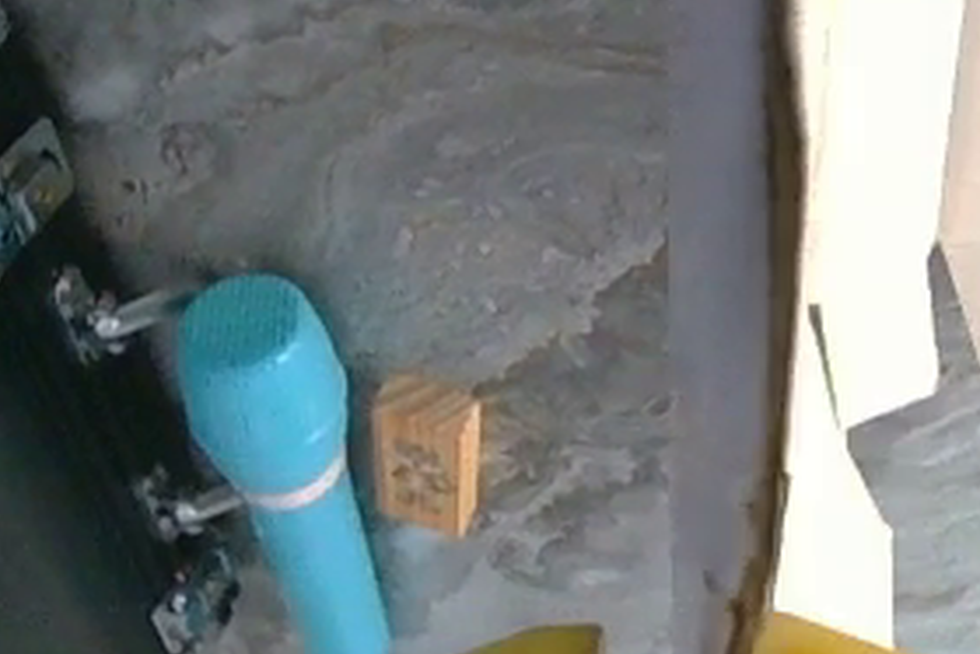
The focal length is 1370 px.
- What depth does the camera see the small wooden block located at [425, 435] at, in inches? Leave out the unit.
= 16.0
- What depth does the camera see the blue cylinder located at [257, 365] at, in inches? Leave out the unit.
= 14.4
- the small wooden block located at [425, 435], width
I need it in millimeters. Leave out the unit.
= 34
